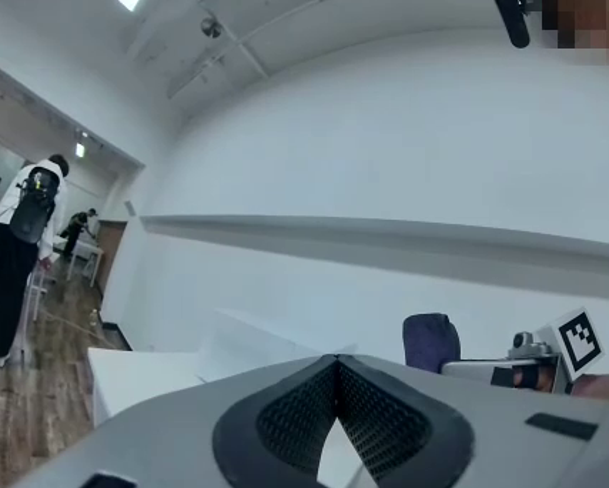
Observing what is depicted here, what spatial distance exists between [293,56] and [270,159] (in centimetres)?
130.8

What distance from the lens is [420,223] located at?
71.2 centimetres

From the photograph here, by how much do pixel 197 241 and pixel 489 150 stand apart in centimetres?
200.0

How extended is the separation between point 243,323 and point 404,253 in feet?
2.243

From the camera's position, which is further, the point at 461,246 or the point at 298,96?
the point at 298,96

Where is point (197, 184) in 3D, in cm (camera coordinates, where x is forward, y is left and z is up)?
(174.2, 91.3, 50.0)

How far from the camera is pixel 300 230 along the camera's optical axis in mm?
1197

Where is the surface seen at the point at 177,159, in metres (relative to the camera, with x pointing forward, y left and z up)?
(2.370, 1.541, 1.015)

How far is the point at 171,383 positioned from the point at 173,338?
1170 millimetres

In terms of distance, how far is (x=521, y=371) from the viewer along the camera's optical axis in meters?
0.130

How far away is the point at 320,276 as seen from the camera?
1.029m

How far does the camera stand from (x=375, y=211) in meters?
0.804

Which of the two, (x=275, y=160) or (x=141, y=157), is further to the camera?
(x=141, y=157)

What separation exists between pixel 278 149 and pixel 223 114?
138.1 cm

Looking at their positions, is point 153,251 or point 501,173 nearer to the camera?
point 501,173

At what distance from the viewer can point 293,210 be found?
1036 millimetres

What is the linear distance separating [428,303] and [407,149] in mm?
664

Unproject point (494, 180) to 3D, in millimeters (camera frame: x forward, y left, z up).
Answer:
(597, -688, 244)

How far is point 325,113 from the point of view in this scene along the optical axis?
47.75 inches

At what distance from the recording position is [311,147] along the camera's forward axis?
114.7 cm

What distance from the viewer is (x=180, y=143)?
8.480 feet

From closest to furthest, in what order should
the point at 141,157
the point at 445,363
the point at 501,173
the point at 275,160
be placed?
the point at 445,363 → the point at 501,173 → the point at 275,160 → the point at 141,157

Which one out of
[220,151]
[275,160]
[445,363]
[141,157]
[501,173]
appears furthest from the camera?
[141,157]
